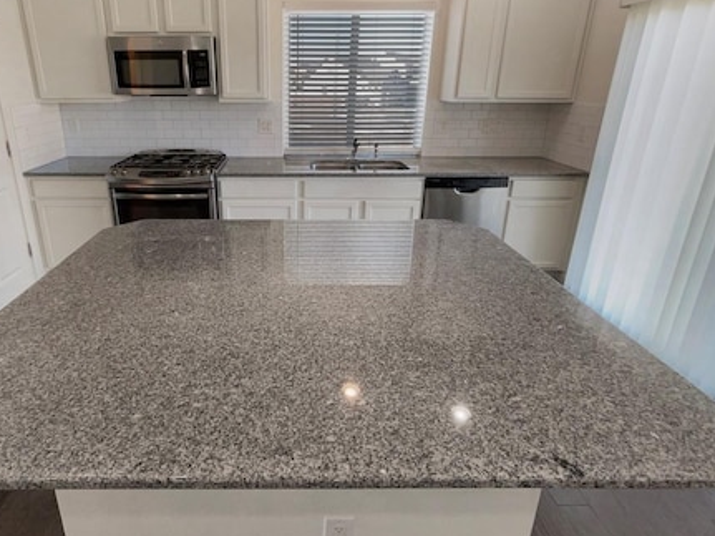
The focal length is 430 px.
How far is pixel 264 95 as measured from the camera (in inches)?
117

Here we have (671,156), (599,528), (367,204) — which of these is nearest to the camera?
(599,528)

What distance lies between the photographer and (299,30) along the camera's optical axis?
10.4 feet

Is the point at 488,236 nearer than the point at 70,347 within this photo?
No

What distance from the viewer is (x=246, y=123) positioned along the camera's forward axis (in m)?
3.28

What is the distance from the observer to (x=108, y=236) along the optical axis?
1598 mm

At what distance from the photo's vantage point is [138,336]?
1.00 meters

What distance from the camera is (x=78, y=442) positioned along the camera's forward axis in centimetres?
71

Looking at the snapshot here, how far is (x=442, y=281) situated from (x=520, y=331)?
0.30 metres

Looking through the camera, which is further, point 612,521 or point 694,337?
point 694,337

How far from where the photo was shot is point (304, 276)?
1.37 metres

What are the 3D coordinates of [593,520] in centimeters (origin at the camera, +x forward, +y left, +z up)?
(182, -84, -91)

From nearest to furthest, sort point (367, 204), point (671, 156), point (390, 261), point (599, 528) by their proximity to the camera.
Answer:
point (390, 261) < point (599, 528) < point (671, 156) < point (367, 204)

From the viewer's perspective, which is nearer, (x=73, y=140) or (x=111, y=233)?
(x=111, y=233)

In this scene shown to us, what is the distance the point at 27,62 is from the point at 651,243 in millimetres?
4153

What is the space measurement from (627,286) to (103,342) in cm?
289

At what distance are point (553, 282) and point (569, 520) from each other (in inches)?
38.1

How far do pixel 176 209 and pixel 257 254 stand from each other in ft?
5.45

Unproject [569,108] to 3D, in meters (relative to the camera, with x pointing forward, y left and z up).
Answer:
(3.36, -1.55, 1.21)

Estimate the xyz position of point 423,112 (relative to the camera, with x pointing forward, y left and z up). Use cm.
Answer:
(350, -52, 129)

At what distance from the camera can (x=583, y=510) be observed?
1852 mm

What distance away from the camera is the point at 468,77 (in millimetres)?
3144

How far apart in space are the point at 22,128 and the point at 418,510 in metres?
3.26
